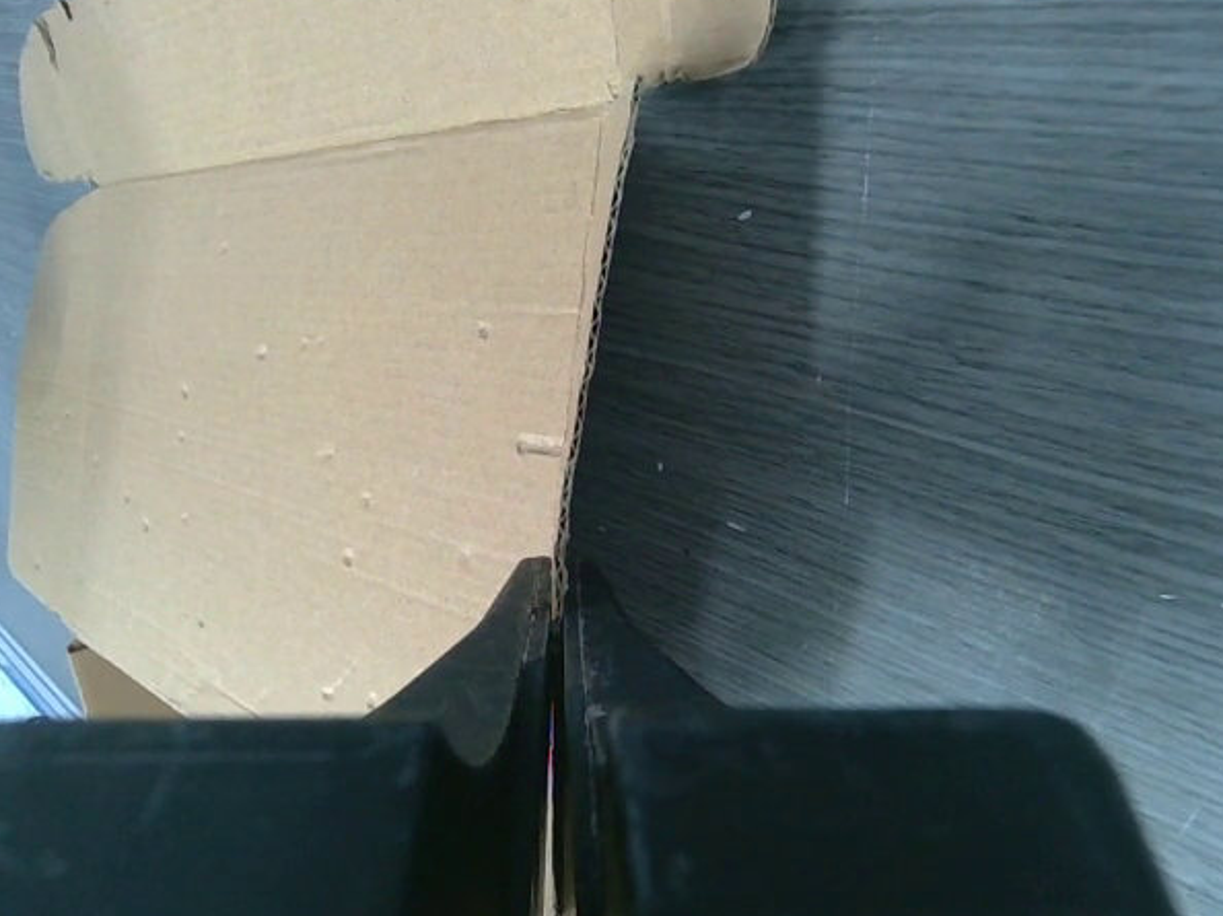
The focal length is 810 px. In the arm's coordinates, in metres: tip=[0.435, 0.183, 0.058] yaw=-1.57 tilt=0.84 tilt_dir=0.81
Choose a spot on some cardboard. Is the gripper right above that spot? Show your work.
Cardboard: pixel (309, 355)
Where the gripper would land: (680, 500)
Offset right in the image ~ -0.104 m
Offset up in the image ~ 0.024 m
Image right, in the arm's axes = (cos(yaw), sin(yaw)) = (cos(-1.57), sin(-1.57)) = (0.001, -1.000)
Image up, in the arm's axes = (-sin(yaw), cos(yaw)) = (1.000, 0.001)
Move = offset right * image right + offset up * image up = -0.104 * (0.001, -1.000) + 0.024 * (1.000, 0.001) = (0.024, 0.104) m
New position = tip + move = (0.435, 0.183) + (0.024, 0.104) = (0.459, 0.287) m
Length of the move = sqrt(0.024**2 + 0.104**2) = 0.107 m
Lined up (within 0.02 m)? 0.107 >= 0.02, so no
